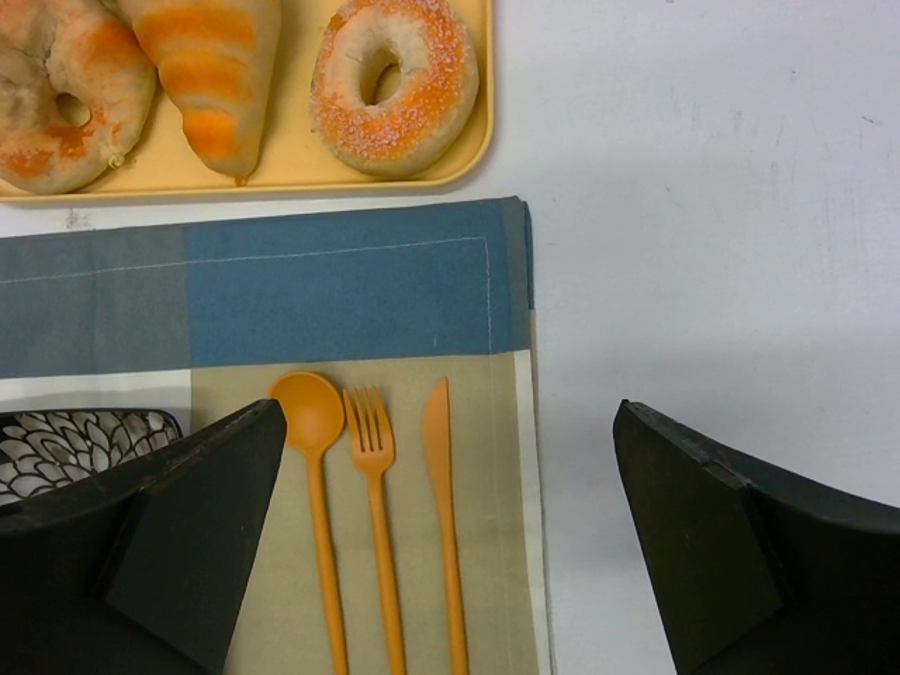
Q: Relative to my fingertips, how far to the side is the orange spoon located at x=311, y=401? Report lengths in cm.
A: Left by 7.1 centimetres.
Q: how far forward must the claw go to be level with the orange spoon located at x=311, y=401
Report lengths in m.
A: Approx. 0.082 metres.
